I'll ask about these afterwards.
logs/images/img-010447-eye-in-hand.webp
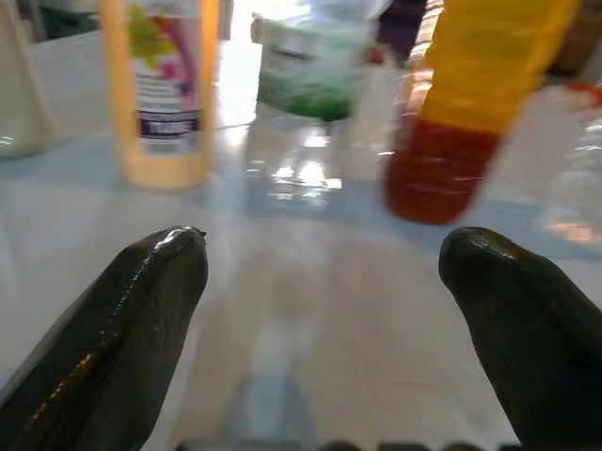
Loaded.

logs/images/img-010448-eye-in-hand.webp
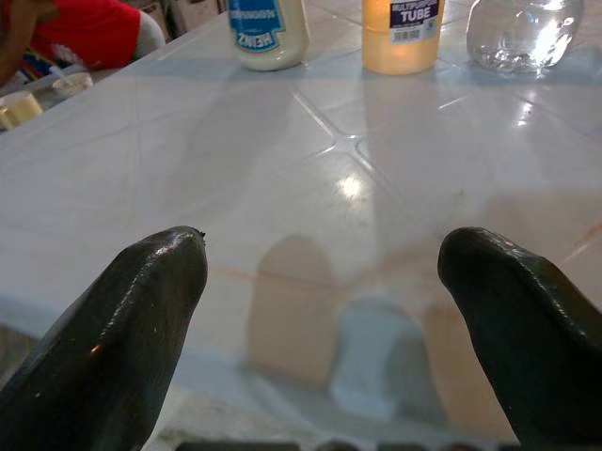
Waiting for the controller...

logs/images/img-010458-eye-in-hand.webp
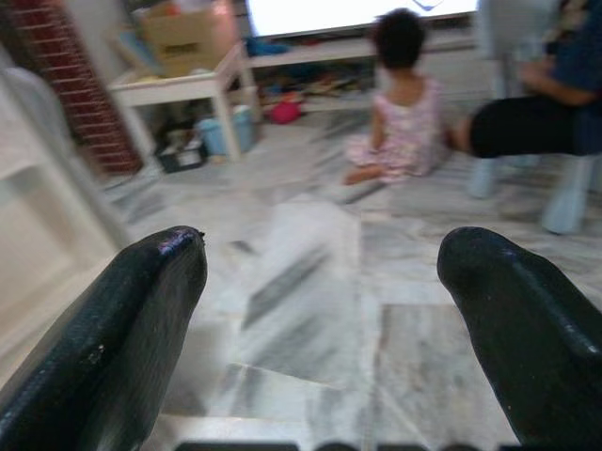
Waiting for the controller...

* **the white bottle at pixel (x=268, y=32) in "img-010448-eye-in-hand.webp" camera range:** 274 millimeters
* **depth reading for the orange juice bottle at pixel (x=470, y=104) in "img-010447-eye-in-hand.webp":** 194 millimeters
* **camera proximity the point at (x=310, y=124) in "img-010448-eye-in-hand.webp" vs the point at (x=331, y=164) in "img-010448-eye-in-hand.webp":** the point at (x=331, y=164) in "img-010448-eye-in-hand.webp"
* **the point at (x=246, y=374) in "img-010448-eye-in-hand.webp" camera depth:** 116 millimeters
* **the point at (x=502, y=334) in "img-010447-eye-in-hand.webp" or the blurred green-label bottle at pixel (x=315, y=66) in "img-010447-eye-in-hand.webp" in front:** the point at (x=502, y=334) in "img-010447-eye-in-hand.webp"
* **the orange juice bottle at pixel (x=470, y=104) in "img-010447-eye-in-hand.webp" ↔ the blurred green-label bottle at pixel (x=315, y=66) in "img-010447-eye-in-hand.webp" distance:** 81 millimeters
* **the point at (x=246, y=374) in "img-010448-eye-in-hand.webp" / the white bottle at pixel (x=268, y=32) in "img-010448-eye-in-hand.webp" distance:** 243 millimeters
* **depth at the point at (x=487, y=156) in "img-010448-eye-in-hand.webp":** 178 millimeters
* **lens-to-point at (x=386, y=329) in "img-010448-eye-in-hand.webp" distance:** 118 millimeters
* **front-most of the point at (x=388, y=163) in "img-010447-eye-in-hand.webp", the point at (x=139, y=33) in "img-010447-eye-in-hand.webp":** the point at (x=139, y=33) in "img-010447-eye-in-hand.webp"
